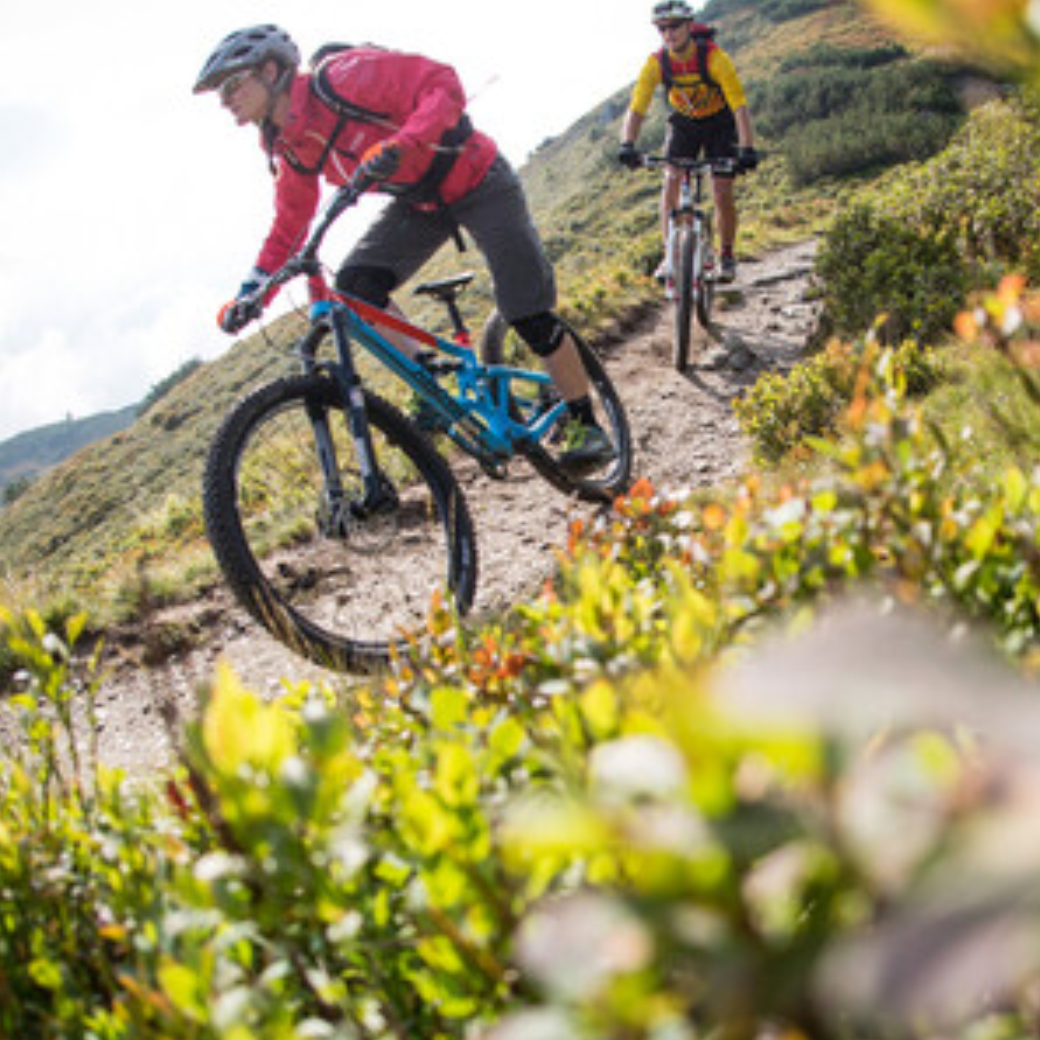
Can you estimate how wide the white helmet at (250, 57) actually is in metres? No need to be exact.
~0.2 m

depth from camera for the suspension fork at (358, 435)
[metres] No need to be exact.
~2.7 m

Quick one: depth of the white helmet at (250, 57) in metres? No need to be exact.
~3.1 m

